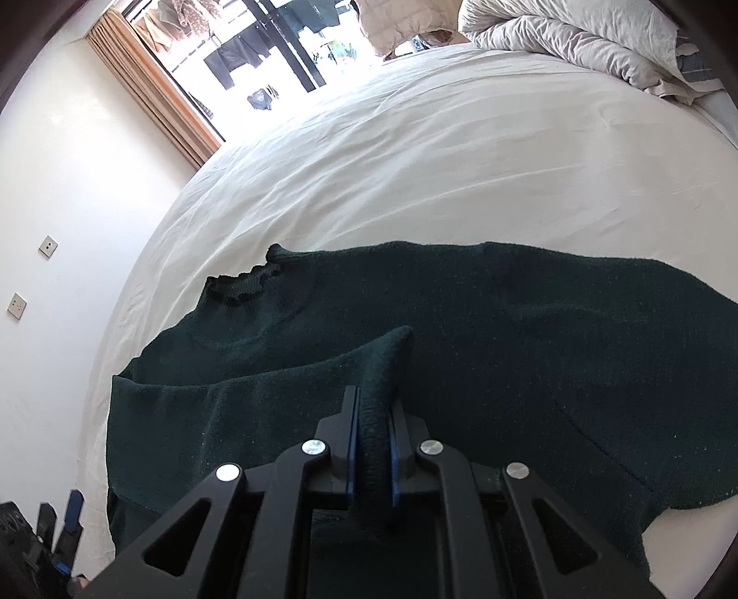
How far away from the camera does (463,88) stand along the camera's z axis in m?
0.360

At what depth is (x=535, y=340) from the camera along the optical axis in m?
0.123

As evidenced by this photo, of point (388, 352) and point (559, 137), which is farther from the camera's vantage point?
point (559, 137)

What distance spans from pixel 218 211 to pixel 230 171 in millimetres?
241

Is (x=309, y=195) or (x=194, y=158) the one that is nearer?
(x=309, y=195)

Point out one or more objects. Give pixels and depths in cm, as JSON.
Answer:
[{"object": "dark green sweater", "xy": [485, 332], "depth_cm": 13.8}, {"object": "white bed", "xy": [415, 152], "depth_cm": 27.5}]

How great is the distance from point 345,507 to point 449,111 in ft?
1.469

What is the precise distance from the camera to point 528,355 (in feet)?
0.398

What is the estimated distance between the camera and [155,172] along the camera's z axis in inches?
51.31

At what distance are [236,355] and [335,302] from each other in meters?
0.091

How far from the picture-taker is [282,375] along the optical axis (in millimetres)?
164

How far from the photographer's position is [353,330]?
0.173 meters

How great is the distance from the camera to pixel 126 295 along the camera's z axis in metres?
0.489

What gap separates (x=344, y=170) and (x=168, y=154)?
2076 millimetres

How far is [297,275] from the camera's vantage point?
0.214 m

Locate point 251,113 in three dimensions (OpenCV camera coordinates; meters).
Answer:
(-1.349, -2.349, 2.363)

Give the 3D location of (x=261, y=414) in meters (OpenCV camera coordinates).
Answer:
(-0.066, 0.057, 0.157)

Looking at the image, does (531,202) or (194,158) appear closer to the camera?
(531,202)
